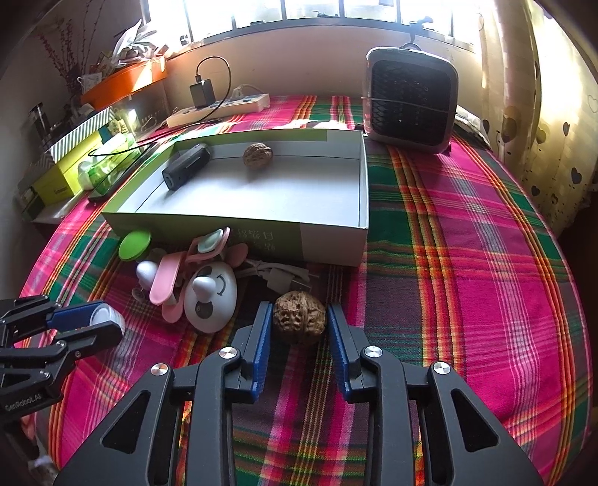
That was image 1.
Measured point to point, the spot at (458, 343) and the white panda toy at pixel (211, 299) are 14.6 centimeters apart.
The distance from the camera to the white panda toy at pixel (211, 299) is 11.8 centimeters.
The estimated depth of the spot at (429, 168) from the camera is 22.1 centimeters.
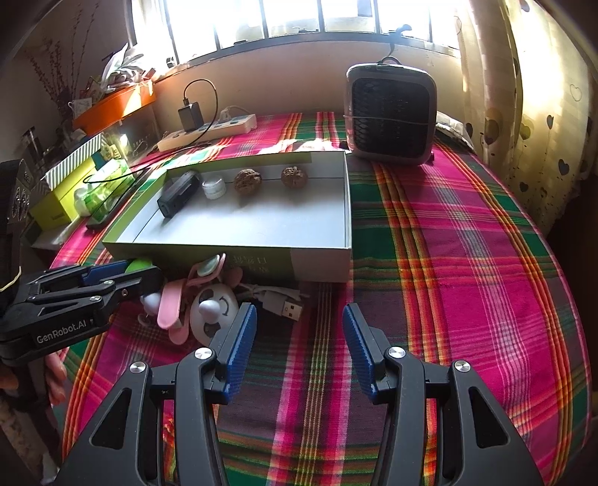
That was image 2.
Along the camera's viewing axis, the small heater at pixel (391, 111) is 21.5 centimeters out.
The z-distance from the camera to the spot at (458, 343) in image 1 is 10.4 centimeters.
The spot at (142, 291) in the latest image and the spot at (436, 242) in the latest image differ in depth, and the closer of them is the spot at (142, 291) in the latest image.
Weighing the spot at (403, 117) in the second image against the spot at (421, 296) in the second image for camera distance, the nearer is the spot at (421, 296) in the second image.
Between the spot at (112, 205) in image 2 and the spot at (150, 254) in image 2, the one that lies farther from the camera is the spot at (112, 205) in image 2.
